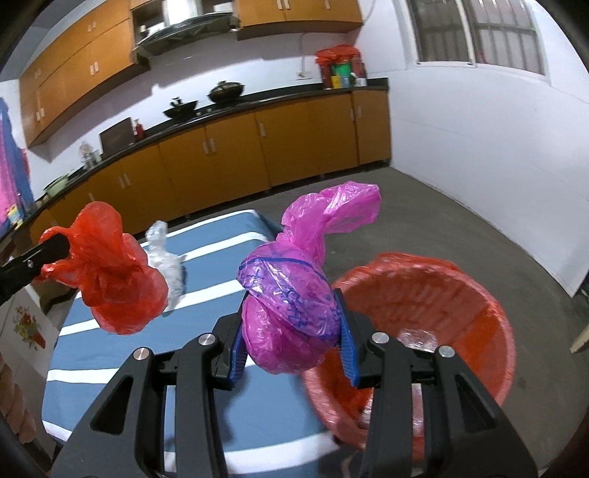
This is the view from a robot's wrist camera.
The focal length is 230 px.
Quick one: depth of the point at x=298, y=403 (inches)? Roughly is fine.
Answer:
7 inches
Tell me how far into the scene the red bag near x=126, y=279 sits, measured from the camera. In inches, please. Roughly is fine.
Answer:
6 inches
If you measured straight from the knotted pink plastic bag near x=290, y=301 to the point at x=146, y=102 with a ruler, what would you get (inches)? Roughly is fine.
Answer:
93 inches
